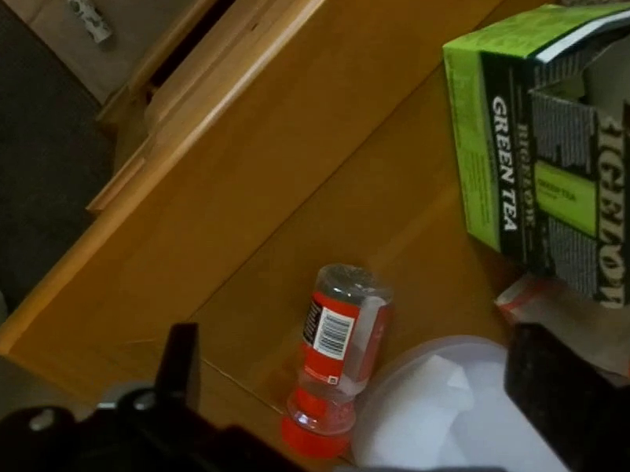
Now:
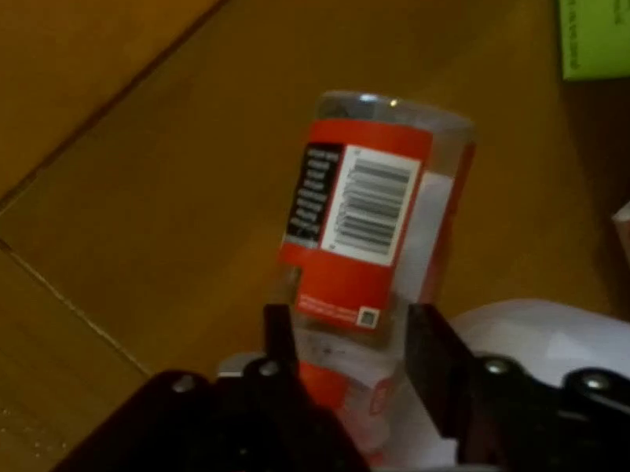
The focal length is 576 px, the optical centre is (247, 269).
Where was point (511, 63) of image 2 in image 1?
[437, 226]
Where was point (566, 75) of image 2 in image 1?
[468, 231]
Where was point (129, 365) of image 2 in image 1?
[240, 388]
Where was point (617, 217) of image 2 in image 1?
[496, 301]
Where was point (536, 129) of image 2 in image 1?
[454, 255]
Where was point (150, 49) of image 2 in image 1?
[246, 253]
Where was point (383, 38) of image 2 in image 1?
[365, 227]
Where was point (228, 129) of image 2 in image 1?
[285, 280]
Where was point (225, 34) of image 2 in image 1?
[282, 239]
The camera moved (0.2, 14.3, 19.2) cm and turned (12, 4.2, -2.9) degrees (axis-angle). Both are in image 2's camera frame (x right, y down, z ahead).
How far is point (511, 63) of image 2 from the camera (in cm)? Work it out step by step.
In image 1: (437, 226)
Lens distortion: small
With the camera's turn undone = (437, 226) rotated by (-12, -4.2, 2.9) degrees = (391, 355)
Parallax in y = 355 - 63 = 292 px
Pixels from centre = 355 - 269 = 86 px
Depth = (focal length · move down - pixels from centre · move ahead) / parallax = (576 · 14.3 - 86 · 19.2) / 292 = (8236.8 - 1651.2) / 292 = 6585.6 / 292 = 22.6 cm
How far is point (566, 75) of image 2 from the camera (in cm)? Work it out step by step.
In image 1: (468, 231)
Lens distortion: small
With the camera's turn undone = (468, 231) rotated by (-12, -4.2, 2.9) degrees = (421, 362)
Parallax in y = 362 - 75 = 287 px
Pixels from centre = 362 - 269 = 93 px
Depth = (focal length · move down - pixels from centre · move ahead) / parallax = (576 · 14.3 - 93 · 19.2) / 287 = (8236.8 - 1785.6) / 287 = 6451.2 / 287 = 22.5 cm
